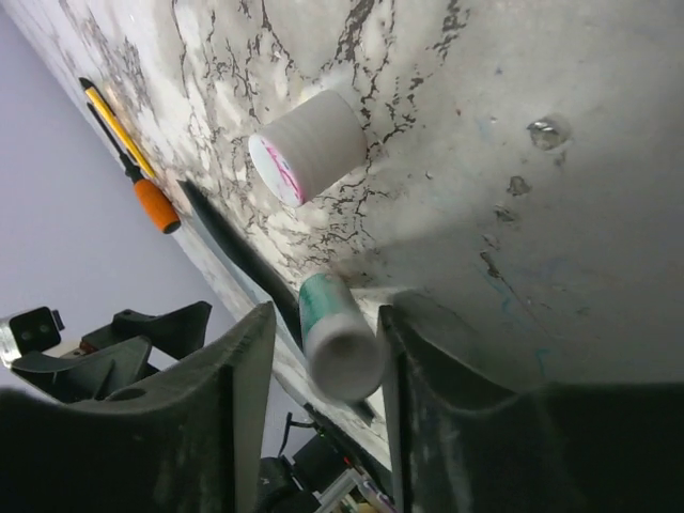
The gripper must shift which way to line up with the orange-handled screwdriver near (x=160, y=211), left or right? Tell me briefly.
With the gripper as reference, the orange-handled screwdriver near (x=160, y=211) sits to the left.
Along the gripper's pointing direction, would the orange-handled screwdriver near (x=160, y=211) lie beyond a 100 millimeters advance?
Yes.
